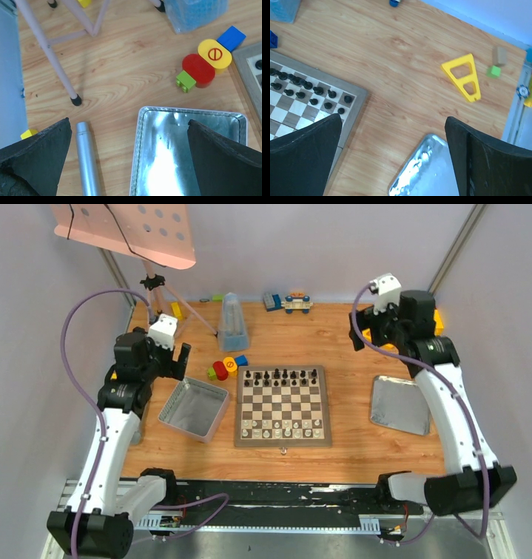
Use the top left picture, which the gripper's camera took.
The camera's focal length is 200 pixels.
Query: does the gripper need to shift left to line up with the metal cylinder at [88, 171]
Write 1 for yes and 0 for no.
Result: 1
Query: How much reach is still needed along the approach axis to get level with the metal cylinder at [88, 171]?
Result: 5.1cm
